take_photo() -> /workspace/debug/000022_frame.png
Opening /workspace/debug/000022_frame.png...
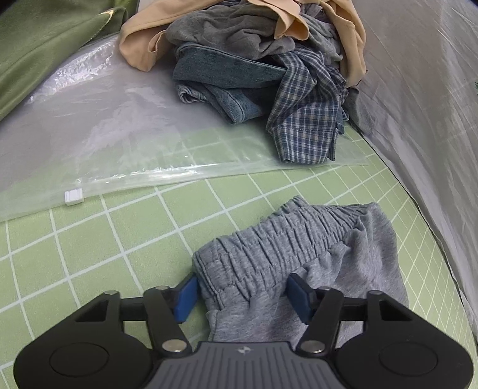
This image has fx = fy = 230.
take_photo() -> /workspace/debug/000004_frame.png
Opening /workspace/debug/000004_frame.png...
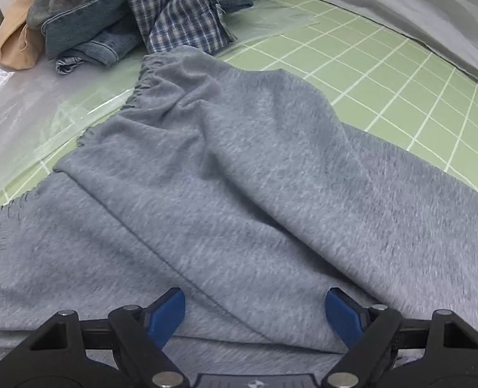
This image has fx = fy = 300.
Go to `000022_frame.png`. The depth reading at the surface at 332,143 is 28.4 centimeters.
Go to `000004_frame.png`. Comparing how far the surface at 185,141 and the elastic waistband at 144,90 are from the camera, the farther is the elastic waistband at 144,90.
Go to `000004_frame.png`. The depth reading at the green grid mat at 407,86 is 26.7 centimeters.
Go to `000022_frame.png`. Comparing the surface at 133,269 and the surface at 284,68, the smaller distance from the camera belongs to the surface at 133,269.
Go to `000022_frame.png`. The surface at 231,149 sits 25.4 centimeters from the camera.
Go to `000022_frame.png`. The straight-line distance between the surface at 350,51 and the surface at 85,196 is 40.9 centimeters.
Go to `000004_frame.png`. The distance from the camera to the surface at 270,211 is 15.7 centimeters.
